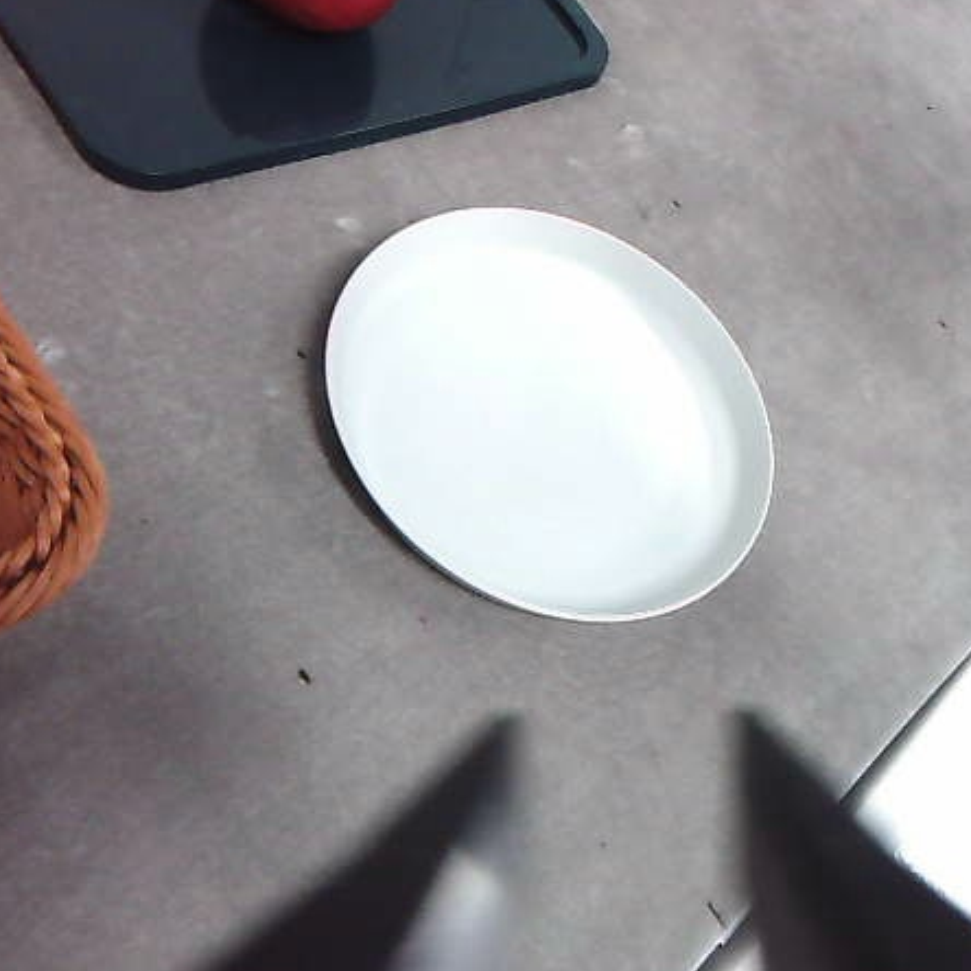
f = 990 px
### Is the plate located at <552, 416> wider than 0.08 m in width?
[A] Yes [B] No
A

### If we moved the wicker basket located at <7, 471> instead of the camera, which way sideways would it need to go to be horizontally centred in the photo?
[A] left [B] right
B

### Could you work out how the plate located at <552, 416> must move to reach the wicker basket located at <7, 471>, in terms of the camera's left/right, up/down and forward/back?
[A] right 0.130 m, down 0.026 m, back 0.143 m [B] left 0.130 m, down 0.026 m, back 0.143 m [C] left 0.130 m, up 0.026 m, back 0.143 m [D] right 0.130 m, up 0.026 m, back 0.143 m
B

